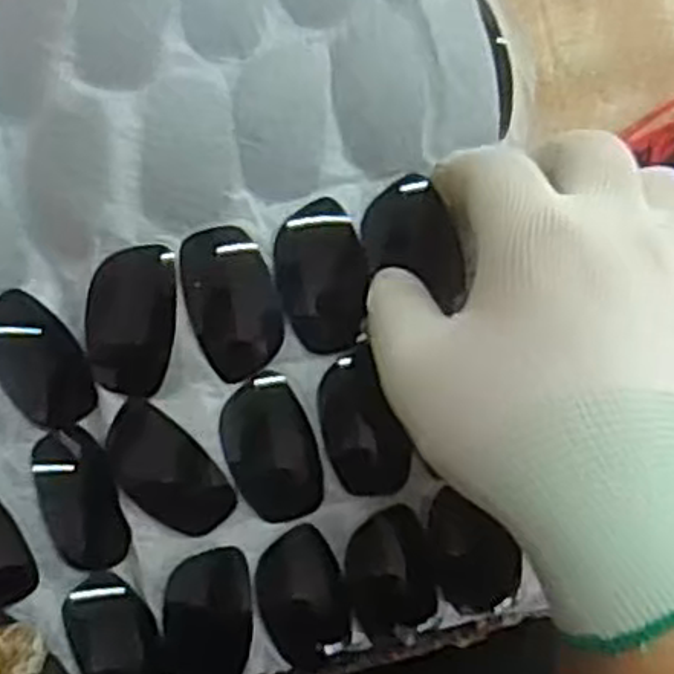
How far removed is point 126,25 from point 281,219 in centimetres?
8.8

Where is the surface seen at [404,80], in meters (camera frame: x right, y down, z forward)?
(0.022, -0.091, 0.369)

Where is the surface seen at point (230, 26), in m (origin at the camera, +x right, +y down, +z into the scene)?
(-0.039, -0.110, 0.359)

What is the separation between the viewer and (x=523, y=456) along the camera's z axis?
29.8 cm

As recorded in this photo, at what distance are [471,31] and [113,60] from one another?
130mm

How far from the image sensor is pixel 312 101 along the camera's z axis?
14.55 inches

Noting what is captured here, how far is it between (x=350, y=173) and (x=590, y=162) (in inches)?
3.31

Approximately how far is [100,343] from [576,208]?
179mm

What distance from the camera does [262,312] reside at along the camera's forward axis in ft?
1.297

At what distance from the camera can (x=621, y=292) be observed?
0.306 metres

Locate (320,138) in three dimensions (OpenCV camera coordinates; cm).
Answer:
(-0.7, -7.2, 37.2)

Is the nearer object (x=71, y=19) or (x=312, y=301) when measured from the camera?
(x=71, y=19)

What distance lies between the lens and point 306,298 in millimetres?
398

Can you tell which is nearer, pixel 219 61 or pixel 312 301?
pixel 219 61

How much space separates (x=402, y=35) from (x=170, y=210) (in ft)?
0.337

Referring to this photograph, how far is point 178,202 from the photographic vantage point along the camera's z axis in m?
0.363

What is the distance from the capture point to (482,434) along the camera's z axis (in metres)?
0.302

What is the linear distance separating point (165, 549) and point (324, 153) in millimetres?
157

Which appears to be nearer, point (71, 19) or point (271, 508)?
point (71, 19)

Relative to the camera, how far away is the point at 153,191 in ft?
1.183

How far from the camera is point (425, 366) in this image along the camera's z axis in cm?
31.8
